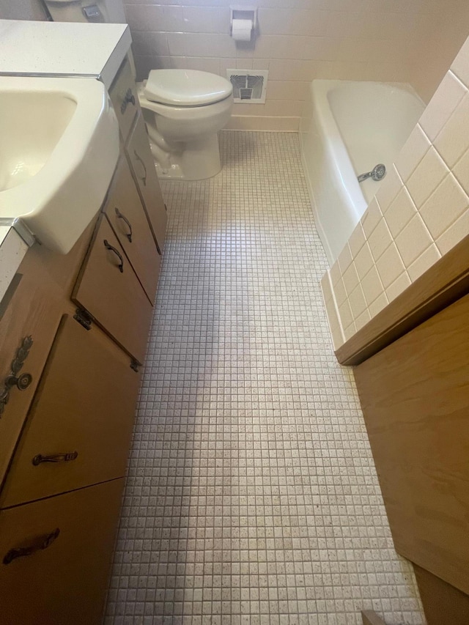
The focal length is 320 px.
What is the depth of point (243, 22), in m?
1.605
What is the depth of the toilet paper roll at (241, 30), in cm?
161.0
